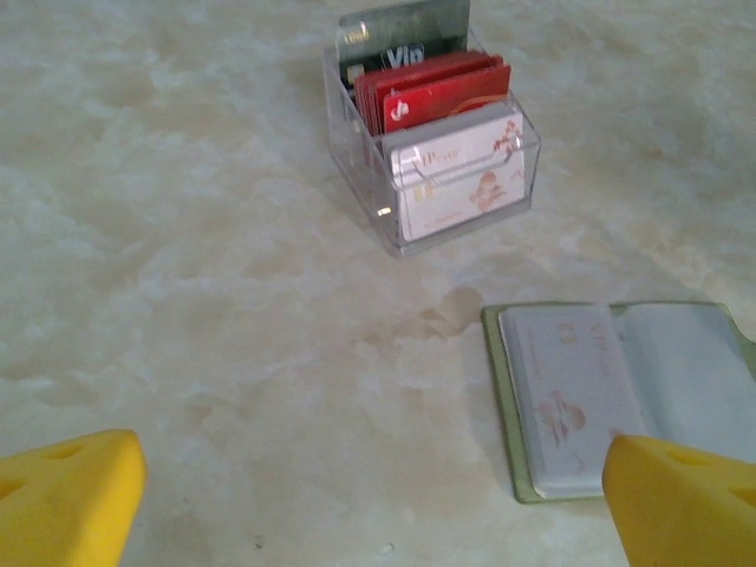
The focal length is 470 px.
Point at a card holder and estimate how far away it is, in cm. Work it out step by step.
Pixel: (429, 183)
Endpoints: (337, 163), (513, 95)
Apparent size = √((513 − 337)² + (163 − 95)²) = 189 px
Physical size ≈ 11.7 cm
Depth = focal length × physical size / apparent size = 470 × 11.7 / 189 = 29.1 cm
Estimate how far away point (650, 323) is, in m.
0.266
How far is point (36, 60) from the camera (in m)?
0.333
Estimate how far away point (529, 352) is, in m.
0.250
